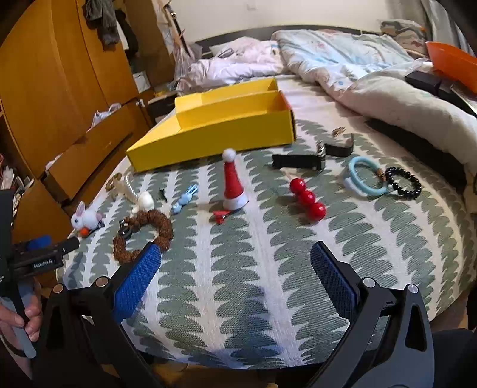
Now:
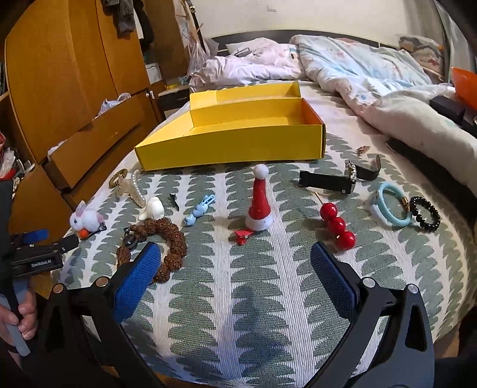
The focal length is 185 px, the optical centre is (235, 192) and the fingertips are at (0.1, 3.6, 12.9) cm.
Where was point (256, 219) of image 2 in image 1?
[230, 199]
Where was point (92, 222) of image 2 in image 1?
[91, 220]
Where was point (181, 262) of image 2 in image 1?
[167, 243]
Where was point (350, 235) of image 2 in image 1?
[319, 205]
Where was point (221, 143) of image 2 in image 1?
[201, 138]
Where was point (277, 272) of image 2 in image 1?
[252, 245]
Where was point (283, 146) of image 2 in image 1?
[256, 134]
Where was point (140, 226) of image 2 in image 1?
[133, 217]
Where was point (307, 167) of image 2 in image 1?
[281, 151]
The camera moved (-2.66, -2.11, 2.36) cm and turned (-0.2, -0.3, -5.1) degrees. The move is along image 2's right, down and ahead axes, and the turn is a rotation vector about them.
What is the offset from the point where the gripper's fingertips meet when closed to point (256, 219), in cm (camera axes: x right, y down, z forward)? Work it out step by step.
In image 1: (230, 199)
Lens distortion: small
Corrected for the turn = (230, 199) rotated by (0.2, 0.3, 5.1) degrees = (230, 198)
Disparity in x = 230 - 256 = -26 px
Pixels from centre = 230 - 235 = -5 px
Depth = (focal length × move right - pixels from centre × move ahead) / disparity = (185 × (-2.66) - (-5) × 2.36) / (-26) = (-492.1 - (-11.8)) / (-26) = -480.3 / (-26) = 18.5 cm
Right of the camera = (x - centre x) × depth / focal length = (256 - 235) × 18.5 / 185 = 2.1 cm
Down from the camera = (y - centre y) × depth / focal length = (219 - 192) × 18.5 / 185 = 2.7 cm
Offset = (right, down, depth) - fingertips = (2.1, 2.7, 18.5) - (0.1, 3.6, 12.9) = (2.0, -0.9, 5.6) cm
Between the fingers? no
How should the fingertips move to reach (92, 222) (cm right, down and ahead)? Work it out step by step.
In image 1: (91, 220)
Lens distortion: too large to triangulate
Estimated depth ≈ 21.6 cm
Right of the camera ≈ -21.6 cm
Down from the camera ≈ 4.6 cm
Offset = (right, down, depth) - fingertips = (-21.6, 4.6, 21.6) - (0.1, 3.6, 12.9) = (-21.7, 1.0, 8.7) cm
Between the fingers? no
